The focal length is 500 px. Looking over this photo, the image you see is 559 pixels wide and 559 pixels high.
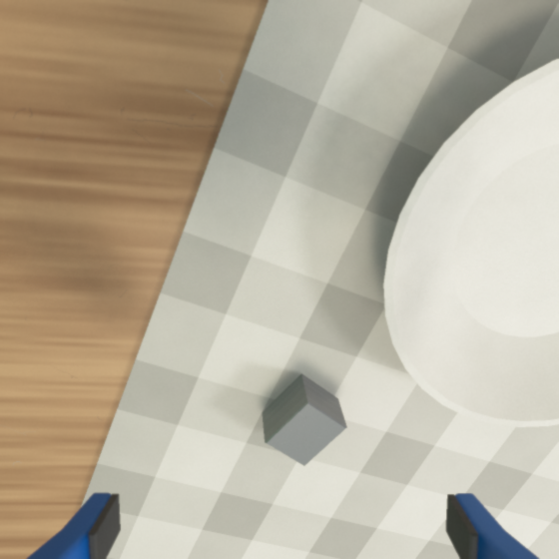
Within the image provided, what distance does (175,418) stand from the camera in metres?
0.210

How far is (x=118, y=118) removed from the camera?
0.523 feet

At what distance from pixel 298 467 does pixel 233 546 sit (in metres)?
0.059

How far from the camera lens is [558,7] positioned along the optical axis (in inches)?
6.14

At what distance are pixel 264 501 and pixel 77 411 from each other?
96mm

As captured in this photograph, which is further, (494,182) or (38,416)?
(38,416)

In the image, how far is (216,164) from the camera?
0.548 ft

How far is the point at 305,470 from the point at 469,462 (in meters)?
0.079

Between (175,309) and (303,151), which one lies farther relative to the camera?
(175,309)

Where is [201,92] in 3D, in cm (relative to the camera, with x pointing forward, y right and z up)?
(15.8, -2.5, 5.9)

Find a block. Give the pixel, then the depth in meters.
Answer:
(302,420), 0.193 meters

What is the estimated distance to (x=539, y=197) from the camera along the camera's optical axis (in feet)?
0.585

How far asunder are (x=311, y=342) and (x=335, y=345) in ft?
0.033

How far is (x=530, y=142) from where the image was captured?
16.6 cm

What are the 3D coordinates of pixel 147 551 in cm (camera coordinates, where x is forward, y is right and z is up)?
(24.3, -6.4, -13.2)

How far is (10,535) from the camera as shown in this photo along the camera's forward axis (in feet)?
0.762

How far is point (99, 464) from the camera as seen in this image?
0.217 metres

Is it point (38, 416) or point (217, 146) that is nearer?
point (217, 146)
